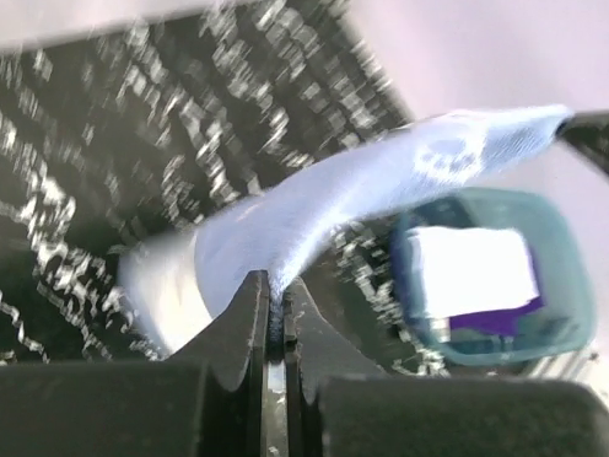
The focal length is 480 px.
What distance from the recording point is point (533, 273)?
78.7 centimetres

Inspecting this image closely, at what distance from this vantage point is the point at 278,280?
13.2cm

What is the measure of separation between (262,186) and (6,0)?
1.157ft

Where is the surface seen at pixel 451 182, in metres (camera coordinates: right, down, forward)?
(0.074, -0.023, 0.244)

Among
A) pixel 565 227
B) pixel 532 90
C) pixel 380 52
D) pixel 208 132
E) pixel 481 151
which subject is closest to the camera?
pixel 481 151

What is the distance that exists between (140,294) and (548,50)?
2.168 ft

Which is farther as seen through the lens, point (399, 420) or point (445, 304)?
point (445, 304)

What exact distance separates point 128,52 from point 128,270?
29.3 cm

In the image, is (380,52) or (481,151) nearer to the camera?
(481,151)

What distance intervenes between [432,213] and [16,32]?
23.40 inches

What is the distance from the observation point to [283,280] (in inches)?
5.19

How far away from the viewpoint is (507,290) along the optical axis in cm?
73.8

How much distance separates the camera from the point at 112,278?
1.682ft

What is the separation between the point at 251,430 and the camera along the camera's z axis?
0.055m

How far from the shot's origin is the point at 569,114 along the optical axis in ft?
0.841

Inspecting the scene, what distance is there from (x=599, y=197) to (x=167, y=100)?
0.665 metres

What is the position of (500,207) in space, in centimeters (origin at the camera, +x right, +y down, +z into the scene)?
(32.4, -3.6, 80.5)

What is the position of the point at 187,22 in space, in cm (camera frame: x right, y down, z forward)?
(-16.9, -29.5, 67.3)

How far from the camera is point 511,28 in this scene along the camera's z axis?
0.730 meters

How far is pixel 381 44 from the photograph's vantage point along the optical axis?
87.6 cm

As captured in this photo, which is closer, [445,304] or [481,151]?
[481,151]

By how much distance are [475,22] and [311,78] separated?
0.275m

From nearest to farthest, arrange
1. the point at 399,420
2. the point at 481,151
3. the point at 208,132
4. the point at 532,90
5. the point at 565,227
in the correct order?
the point at 399,420
the point at 481,151
the point at 208,132
the point at 532,90
the point at 565,227
